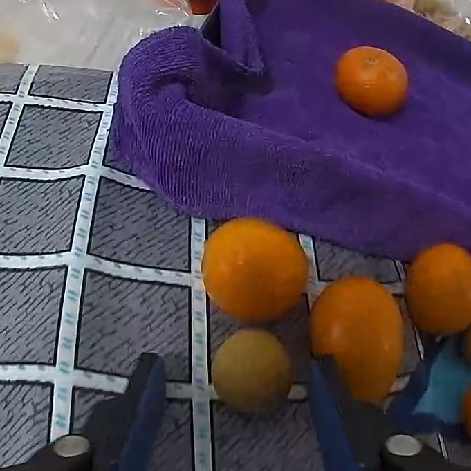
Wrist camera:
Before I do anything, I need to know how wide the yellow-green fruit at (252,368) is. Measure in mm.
24 millimeters

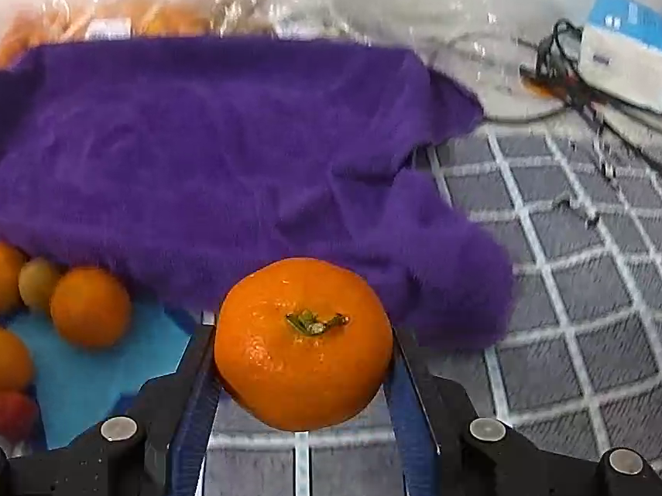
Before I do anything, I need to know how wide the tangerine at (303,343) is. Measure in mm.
39 millimeters

